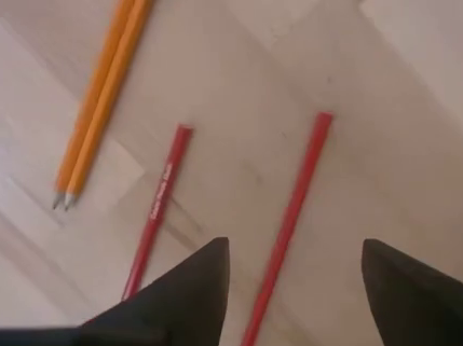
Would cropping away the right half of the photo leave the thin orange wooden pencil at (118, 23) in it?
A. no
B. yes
B
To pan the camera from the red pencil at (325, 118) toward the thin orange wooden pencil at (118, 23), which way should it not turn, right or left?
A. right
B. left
A
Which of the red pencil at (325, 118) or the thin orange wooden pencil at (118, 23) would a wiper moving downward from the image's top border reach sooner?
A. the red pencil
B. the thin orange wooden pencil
B
